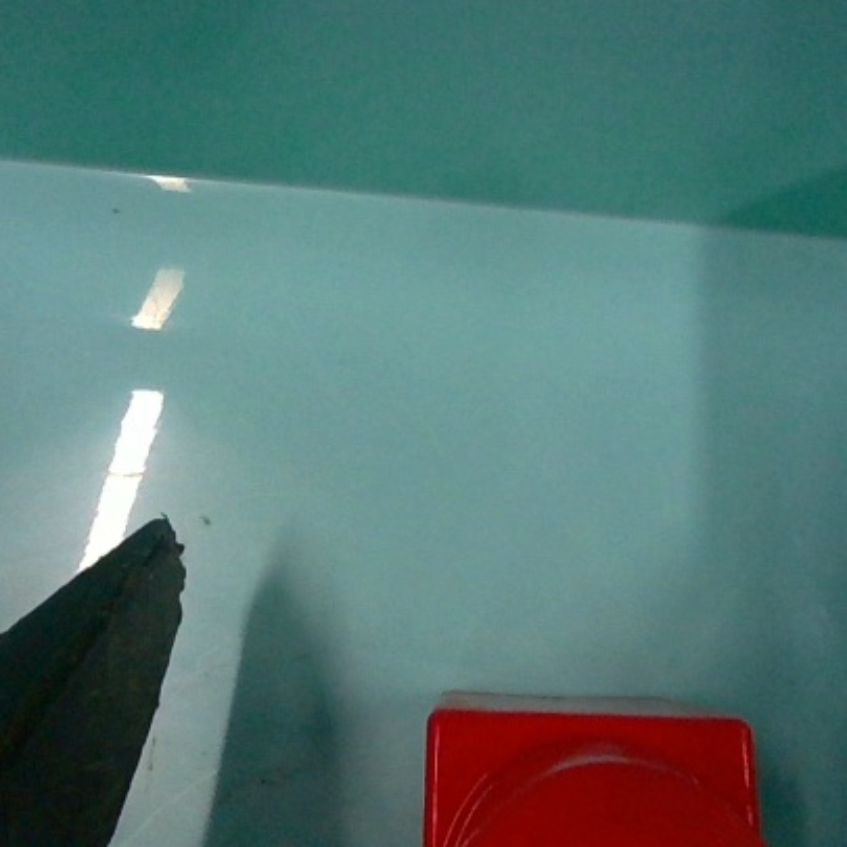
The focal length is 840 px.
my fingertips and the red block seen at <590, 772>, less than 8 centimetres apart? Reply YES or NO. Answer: YES.
